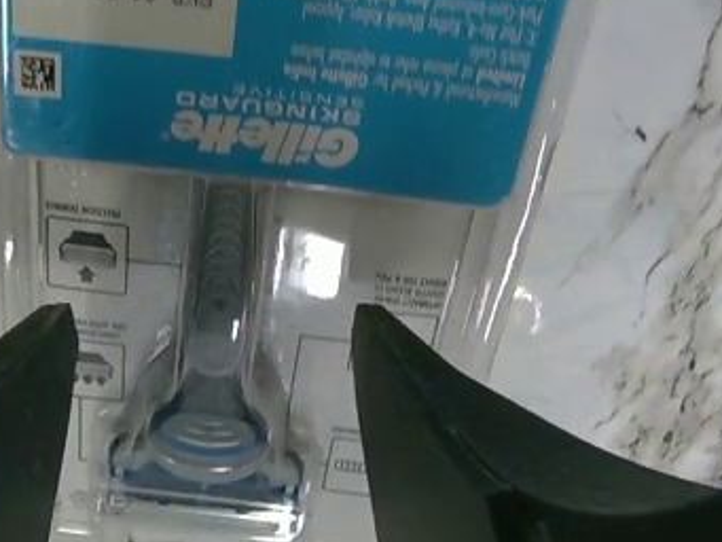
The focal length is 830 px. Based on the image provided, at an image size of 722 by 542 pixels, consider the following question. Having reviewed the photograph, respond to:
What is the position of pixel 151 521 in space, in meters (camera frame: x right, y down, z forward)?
(-0.048, 0.057, 0.189)

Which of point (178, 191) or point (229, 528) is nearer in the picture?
point (178, 191)

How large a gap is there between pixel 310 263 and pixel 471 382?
6.1 cm

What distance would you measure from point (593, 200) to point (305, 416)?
0.07m

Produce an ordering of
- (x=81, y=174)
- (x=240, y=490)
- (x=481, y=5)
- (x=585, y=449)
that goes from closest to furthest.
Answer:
(x=585, y=449) < (x=481, y=5) < (x=81, y=174) < (x=240, y=490)

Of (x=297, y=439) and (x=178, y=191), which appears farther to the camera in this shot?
(x=297, y=439)

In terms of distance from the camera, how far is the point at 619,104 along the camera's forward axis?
150 millimetres

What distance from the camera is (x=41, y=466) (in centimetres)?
12.1

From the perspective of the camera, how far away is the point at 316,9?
11.5 cm

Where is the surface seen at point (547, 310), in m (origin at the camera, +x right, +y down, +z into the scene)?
(0.036, 0.007, 0.172)

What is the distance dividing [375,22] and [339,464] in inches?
4.26

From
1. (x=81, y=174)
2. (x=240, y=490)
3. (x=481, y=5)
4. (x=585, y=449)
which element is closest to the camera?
(x=585, y=449)

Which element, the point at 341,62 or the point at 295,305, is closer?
the point at 341,62

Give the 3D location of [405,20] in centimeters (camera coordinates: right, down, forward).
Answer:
(0.6, -3.5, 11.7)

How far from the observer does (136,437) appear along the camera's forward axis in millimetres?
167

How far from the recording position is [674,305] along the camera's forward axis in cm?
17.3

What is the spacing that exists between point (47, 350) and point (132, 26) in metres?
0.05

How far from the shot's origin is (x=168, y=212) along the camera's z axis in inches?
6.06

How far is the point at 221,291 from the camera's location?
5.65 inches

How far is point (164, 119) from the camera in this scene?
12.1 cm

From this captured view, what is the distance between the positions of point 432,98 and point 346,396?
3.11 inches

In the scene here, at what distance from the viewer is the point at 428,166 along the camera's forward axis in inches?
5.05

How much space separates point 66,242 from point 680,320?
122 mm
